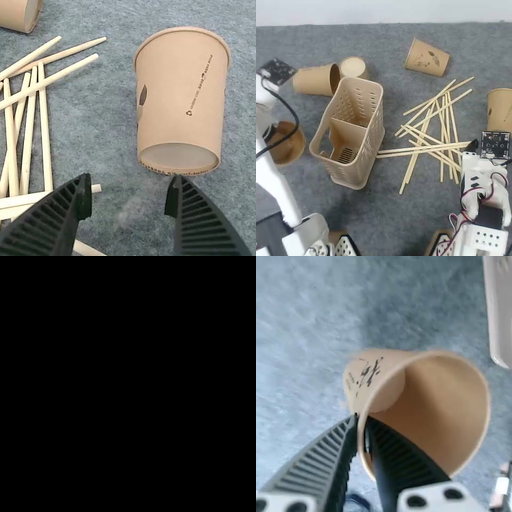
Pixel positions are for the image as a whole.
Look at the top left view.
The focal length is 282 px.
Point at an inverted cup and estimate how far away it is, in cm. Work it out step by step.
Position in the image: (181, 102)
Edge pixels: (136, 101), (224, 101)
Span in the image = 224 - 136 = 88 px
Physical span ≈ 5.6 cm
Distance = focal length · physical span / span in the image = 282 · 5.6 / 88 = 17.9 cm
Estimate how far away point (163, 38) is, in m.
0.185
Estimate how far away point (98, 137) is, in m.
0.213
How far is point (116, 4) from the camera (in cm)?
29.9
